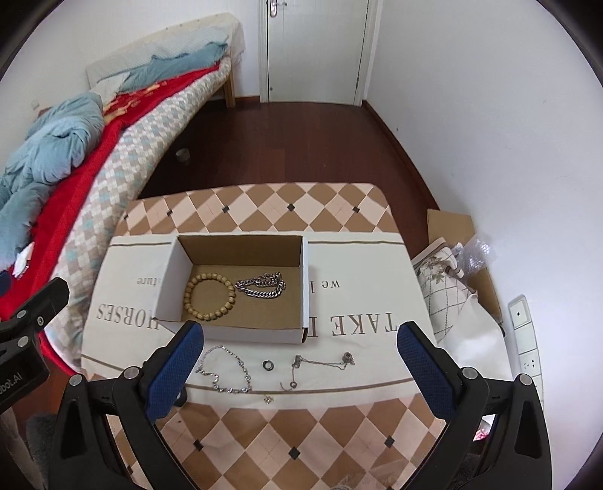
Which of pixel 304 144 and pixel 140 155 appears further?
pixel 304 144

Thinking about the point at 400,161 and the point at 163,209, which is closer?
the point at 163,209

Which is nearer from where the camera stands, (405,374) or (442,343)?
(405,374)

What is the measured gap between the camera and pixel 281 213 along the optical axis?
0.408 metres

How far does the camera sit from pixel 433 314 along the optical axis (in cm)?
58.8

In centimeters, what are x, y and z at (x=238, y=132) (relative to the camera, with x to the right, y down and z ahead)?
(-43.6, -88.6, 145.2)

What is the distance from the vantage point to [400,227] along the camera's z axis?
1.025m

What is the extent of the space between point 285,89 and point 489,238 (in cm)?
196.4

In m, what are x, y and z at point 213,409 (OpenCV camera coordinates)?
(-0.108, 0.192, 0.233)

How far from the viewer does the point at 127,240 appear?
36.8 centimetres

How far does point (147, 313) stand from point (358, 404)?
0.329m

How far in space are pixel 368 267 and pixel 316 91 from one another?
204.5cm

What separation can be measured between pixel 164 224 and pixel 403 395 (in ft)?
1.614

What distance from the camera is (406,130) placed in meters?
1.204

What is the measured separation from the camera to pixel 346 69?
152.6cm

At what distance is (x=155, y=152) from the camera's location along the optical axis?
599mm

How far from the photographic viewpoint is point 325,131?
1.487 m

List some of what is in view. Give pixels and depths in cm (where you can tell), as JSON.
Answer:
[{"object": "table", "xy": [286, 445], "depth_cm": 21.4}, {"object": "small black ring", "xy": [268, 364]}, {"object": "white door", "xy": [317, 49]}, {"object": "open cardboard box", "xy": [306, 287], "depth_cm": 25.5}, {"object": "thin silver necklace", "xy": [226, 371]}, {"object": "pendant", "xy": [320, 364], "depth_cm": 27.5}]
